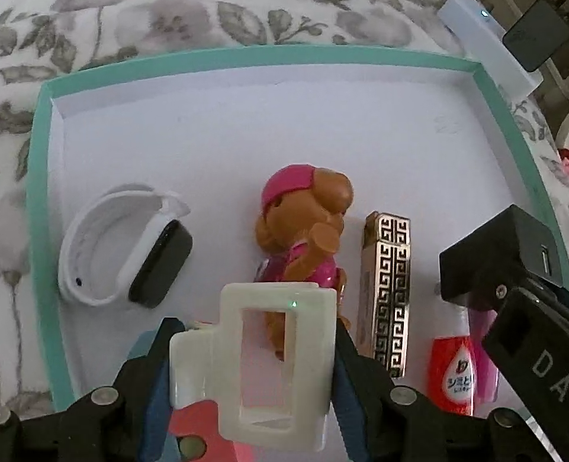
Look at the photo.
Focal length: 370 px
How far off is point 527,204 from whoever took this picture? Answer in inches. Tell me briefly. The estimated depth of point 527,204 from the camera is 8.6 in.
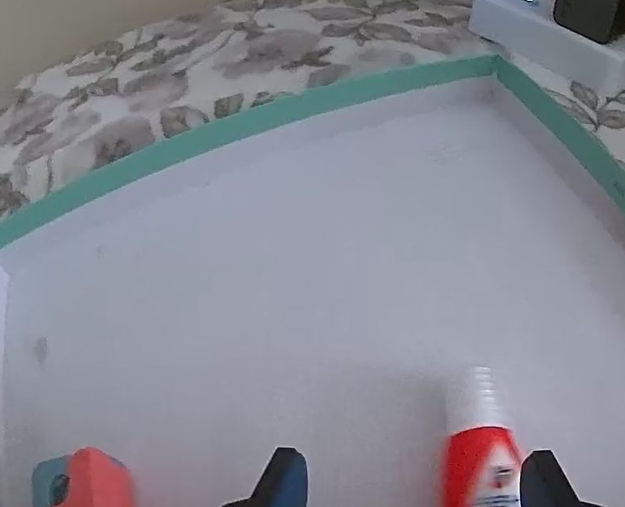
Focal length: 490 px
How far off is point 30,381 from whoever took this picture? Answer in inches. Tell me briefly. The estimated depth of point 30,381 from the camera is 7.5 in.
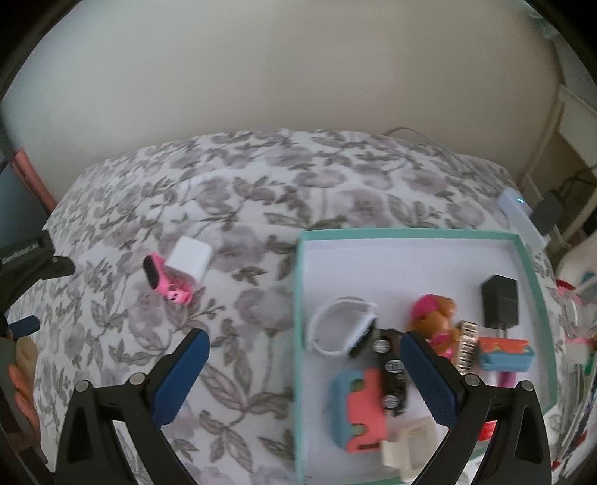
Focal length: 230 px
How far off is point 246,145 from whoever took this picture? Answer in inches. Tell me briefly. The estimated depth of point 246,145 from the camera is 14.5 in.
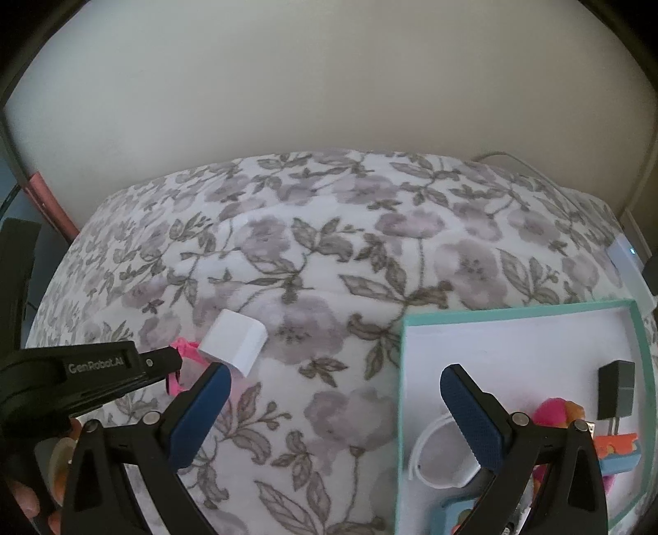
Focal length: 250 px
How far off is point 218,310 from whoever took this picture? Answer in inches. Tell me briefly. The estimated depth of point 218,310 from the camera is 8.8 in.
